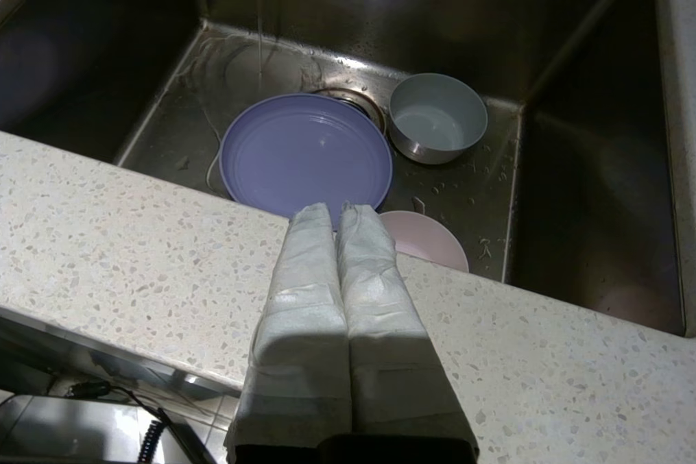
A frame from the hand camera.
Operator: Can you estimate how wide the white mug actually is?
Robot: About 4.7 inches
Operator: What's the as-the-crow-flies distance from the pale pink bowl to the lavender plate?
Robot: About 7.0 inches
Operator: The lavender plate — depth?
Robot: About 20.7 inches
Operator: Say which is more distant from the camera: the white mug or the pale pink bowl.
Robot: The white mug
